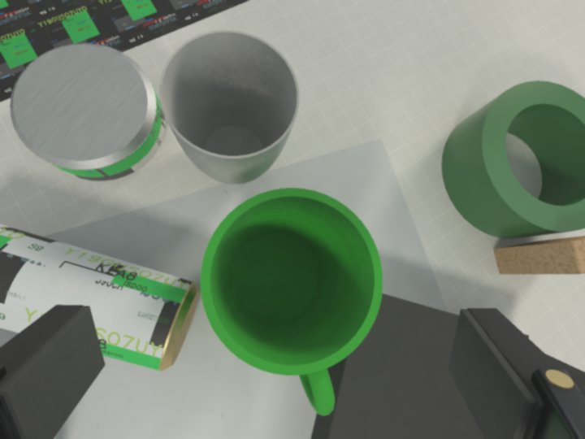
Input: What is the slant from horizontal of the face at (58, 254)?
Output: Approximately 52°.
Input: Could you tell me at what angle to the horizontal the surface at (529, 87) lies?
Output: Approximately 0°.
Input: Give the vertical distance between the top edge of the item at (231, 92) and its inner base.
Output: Approximately 8.6 centimetres.
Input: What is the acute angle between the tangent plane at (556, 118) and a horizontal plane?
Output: Approximately 90°.
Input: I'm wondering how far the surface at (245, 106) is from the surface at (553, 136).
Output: Approximately 24.6 centimetres.
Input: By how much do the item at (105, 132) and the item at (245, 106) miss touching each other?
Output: Approximately 2.2 centimetres.
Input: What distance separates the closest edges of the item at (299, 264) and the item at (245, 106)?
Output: Approximately 1.9 centimetres.
